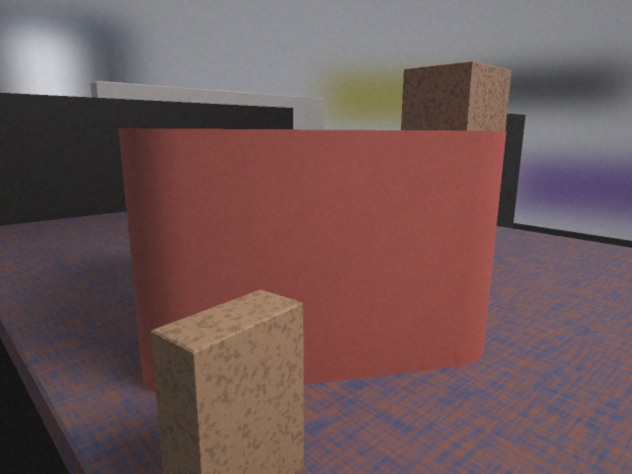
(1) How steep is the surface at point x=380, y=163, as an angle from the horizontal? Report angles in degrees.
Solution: around 90°
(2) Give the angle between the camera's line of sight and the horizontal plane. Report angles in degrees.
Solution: around 13°
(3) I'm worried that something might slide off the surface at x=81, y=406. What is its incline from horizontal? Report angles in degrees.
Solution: around 0°
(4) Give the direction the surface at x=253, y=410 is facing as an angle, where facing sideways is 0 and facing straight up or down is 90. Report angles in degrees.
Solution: around 0°
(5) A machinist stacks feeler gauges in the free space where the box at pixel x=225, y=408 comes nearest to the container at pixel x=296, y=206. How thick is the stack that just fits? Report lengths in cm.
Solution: around 5.0 centimetres
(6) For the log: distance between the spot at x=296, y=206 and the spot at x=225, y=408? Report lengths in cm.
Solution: around 12.4 centimetres
